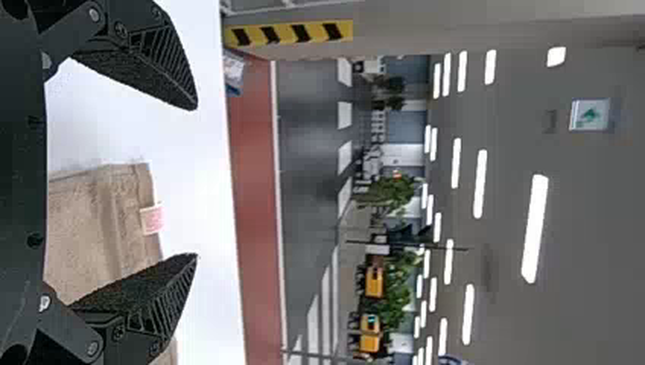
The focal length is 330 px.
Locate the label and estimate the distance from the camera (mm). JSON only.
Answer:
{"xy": [151, 219], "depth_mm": 315}

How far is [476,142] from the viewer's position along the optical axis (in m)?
6.427

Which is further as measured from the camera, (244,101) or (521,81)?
(521,81)

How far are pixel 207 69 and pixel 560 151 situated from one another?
3.769 m

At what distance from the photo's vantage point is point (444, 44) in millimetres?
2167

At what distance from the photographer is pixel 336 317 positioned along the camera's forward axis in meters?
6.624

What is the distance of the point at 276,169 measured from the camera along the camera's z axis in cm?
309.1

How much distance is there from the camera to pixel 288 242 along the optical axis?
11.704 ft

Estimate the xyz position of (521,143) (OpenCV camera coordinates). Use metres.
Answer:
(2.567, -0.484, 4.234)

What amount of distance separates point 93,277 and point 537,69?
4660mm

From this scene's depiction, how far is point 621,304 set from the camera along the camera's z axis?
2344mm

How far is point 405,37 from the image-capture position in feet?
6.380

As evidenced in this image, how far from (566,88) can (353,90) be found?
19.080 ft

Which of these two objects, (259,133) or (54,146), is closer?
(54,146)

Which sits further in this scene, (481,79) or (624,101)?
(481,79)

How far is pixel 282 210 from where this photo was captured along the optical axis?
3.347 m

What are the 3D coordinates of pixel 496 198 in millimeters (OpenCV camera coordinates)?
(2734, 274, 5152)

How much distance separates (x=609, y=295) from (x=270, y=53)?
3131 millimetres
